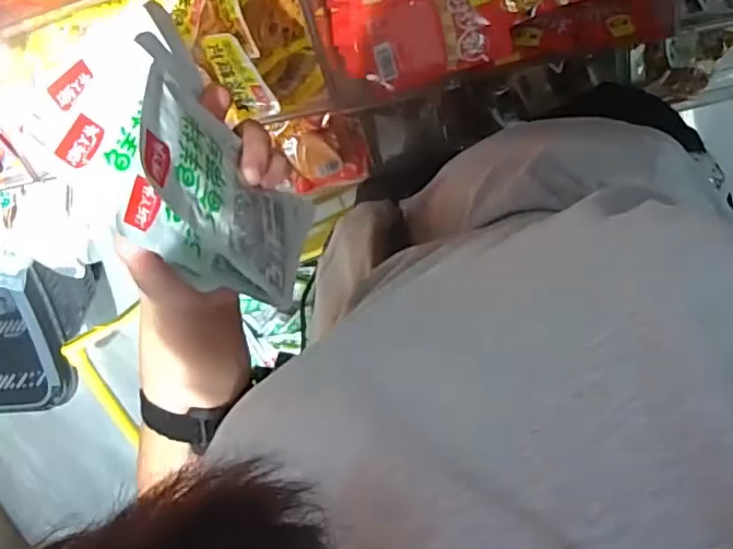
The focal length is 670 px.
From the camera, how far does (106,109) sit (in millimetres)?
257

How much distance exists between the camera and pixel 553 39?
0.536 meters

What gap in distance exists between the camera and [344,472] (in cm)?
23.1

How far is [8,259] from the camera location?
82.7cm

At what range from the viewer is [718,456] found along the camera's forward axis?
171 mm

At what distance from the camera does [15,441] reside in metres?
1.679

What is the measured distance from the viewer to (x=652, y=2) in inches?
20.40
